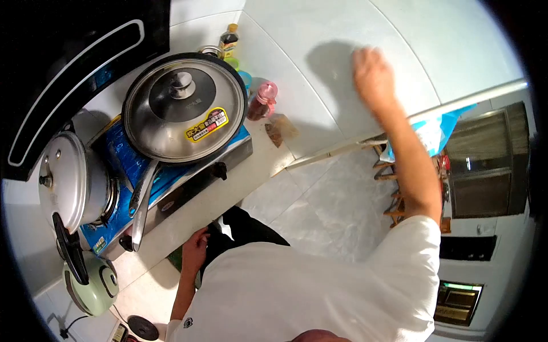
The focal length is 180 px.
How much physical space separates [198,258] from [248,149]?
0.391 meters

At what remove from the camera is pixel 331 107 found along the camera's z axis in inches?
17.70

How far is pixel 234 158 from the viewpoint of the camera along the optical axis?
0.577 m

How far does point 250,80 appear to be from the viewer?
1.935ft

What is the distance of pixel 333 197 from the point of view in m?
1.695

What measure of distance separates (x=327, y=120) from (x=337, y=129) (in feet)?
0.133

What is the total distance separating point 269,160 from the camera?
2.281 ft

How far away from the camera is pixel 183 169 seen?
462 millimetres

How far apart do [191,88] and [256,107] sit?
0.350 meters

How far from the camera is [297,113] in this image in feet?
1.893

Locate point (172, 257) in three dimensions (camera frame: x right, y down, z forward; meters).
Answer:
(-0.368, 0.296, 0.517)

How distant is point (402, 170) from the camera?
10.49 inches

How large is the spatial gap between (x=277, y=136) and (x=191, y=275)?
58.2 cm

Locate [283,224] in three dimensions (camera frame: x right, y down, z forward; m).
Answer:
(0.084, 0.411, 1.478)

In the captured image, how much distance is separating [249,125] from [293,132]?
18.8 cm

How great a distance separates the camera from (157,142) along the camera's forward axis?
35.9 cm

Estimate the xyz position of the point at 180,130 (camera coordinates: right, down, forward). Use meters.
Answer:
(-0.240, -0.119, 0.400)

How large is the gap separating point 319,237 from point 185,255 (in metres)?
1.441
